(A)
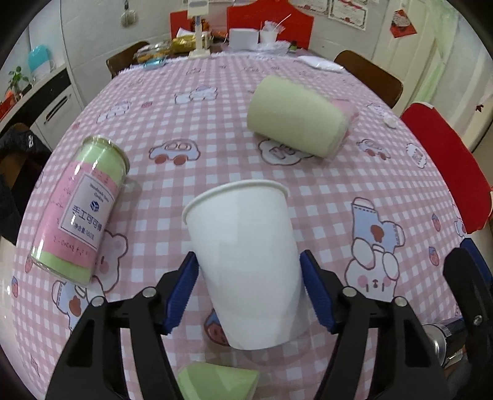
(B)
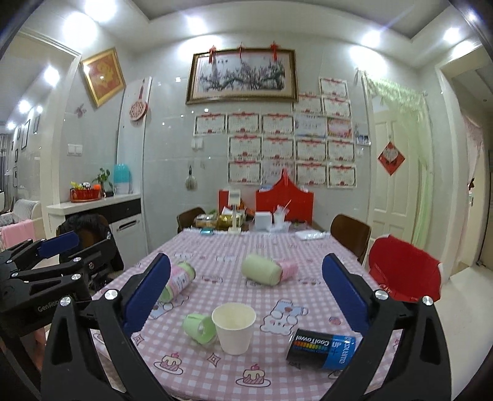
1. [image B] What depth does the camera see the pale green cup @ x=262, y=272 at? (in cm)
Roughly 49.8 cm.
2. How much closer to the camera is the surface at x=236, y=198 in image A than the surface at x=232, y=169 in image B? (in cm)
140.8 cm.
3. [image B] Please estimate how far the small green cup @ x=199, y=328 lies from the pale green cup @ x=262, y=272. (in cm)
Roughly 26.1 cm.
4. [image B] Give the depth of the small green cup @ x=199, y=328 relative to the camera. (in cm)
Roughly 27.2 cm.
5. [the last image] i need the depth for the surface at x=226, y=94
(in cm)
Roughly 141.9 cm.
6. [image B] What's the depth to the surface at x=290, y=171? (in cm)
Roughly 145.9 cm.
